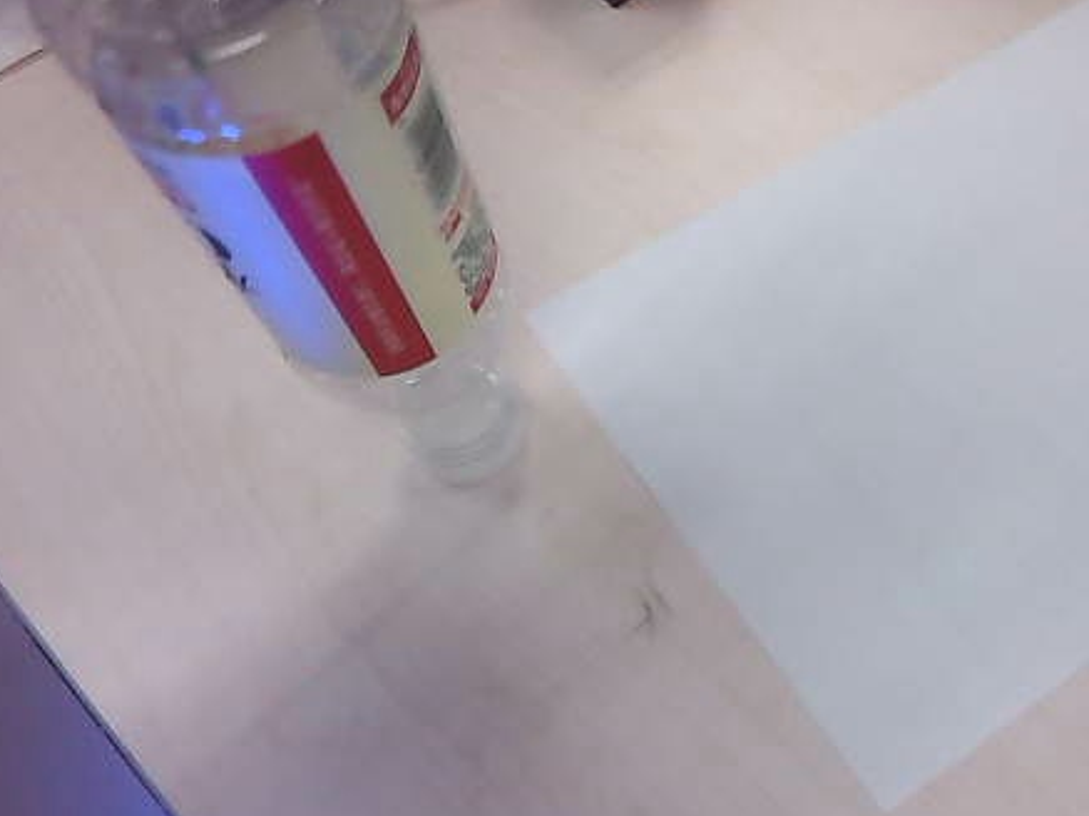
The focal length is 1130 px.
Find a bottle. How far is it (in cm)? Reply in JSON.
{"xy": [237, 31], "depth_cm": 20.2}
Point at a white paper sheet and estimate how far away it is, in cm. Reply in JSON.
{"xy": [960, 391], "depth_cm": 38.4}
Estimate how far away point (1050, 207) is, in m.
0.421
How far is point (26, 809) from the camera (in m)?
1.131
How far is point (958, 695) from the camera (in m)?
0.334
